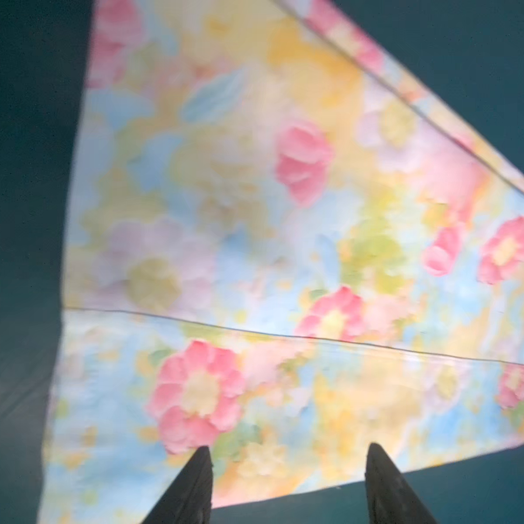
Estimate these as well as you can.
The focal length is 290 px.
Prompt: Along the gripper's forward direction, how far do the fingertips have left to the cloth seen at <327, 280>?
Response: I'd say 8.7 centimeters.

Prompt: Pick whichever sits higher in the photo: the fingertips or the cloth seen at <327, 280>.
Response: In the photo, the cloth seen at <327, 280> appears higher than the fingertips.

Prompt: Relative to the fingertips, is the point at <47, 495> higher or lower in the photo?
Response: The point at <47, 495> is lower in the photo.

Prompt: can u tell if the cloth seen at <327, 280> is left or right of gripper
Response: That's right.

